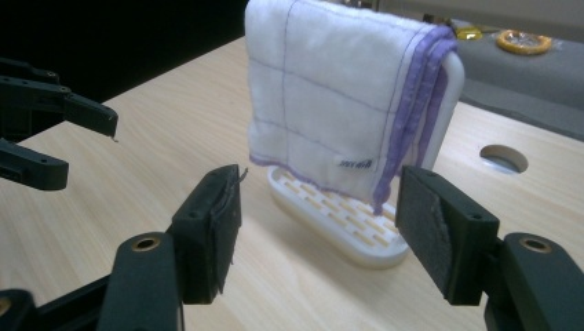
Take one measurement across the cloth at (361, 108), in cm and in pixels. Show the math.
Actual size: about 13.0 cm
Opposite edges: (249, 84), (432, 124)
Size in pixels = sqrt((432 - 249)^2 + (124 - 84)^2) = 187 px
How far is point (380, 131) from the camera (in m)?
0.18
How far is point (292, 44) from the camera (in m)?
0.19
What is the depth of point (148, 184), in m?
0.37
